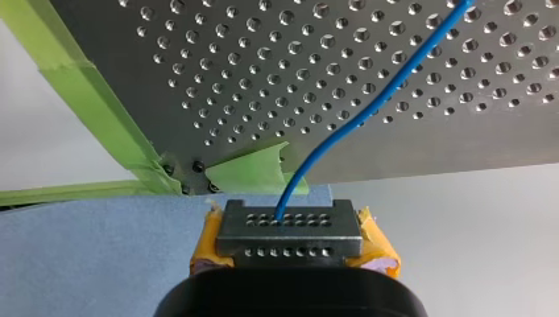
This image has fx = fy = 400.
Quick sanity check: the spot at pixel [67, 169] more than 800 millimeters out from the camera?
No
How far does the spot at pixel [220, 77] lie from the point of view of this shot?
Roughly 271 millimeters
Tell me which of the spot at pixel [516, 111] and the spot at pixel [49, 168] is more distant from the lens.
The spot at pixel [49, 168]
